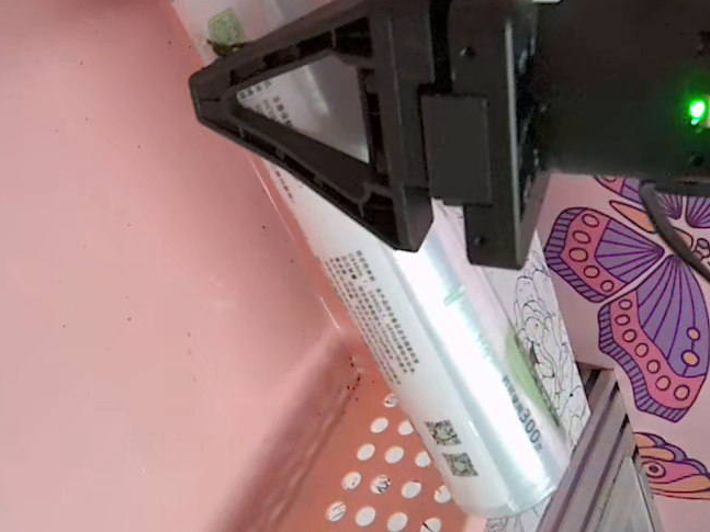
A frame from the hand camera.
What's the z-distance of the point at x=134, y=375 from the camera?
Answer:
0.27 meters
Along the camera's depth axis, how much farther is the point at x=698, y=326 than the point at x=541, y=47?
Answer:
0.42 meters
Estimate the real-world distance between the point at x=350, y=116 and the point at x=6, y=263.
Answer:
0.12 meters
What distance separates the point at x=350, y=116 from the camera?
Answer:
0.19 meters
In this image, which is closer: the point at x=32, y=361 or the point at x=166, y=448?
Answer:
The point at x=32, y=361
How far apart are the point at x=698, y=326 and the point at x=32, y=361 in real space, point to point?
Answer:
0.50 meters
At what distance from the camera does the point at x=6, y=263 appear?
Answer:
0.23 meters
Estimate the real-world distance between the point at x=541, y=47 and the point at x=134, y=375.
Answer:
0.18 meters
